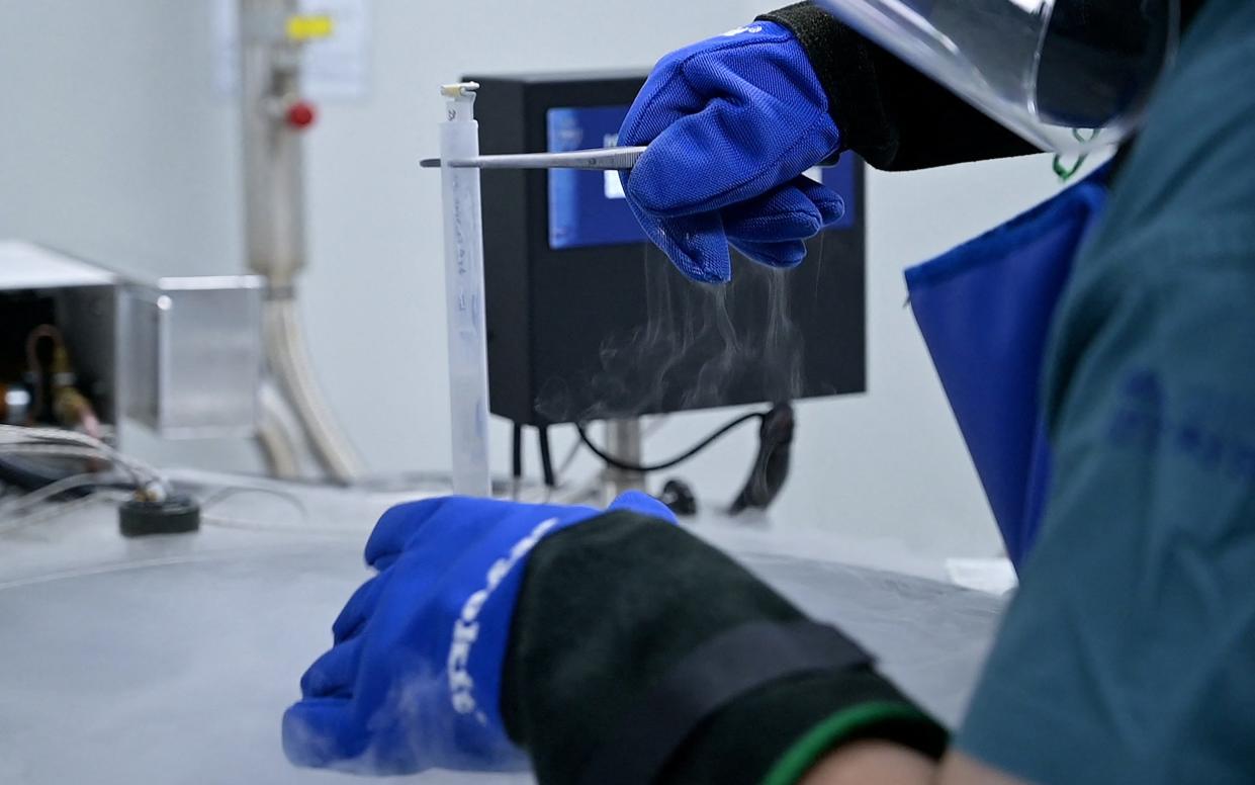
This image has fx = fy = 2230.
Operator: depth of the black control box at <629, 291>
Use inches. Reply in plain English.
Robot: The black control box at <629, 291> sits about 59.2 inches away.
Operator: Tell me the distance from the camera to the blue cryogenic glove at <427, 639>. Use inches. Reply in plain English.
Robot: Roughly 39.3 inches.
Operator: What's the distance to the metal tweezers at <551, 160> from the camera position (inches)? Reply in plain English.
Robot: 49.3 inches.
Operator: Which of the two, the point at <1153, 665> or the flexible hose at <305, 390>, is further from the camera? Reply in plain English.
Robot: I think the flexible hose at <305, 390>.
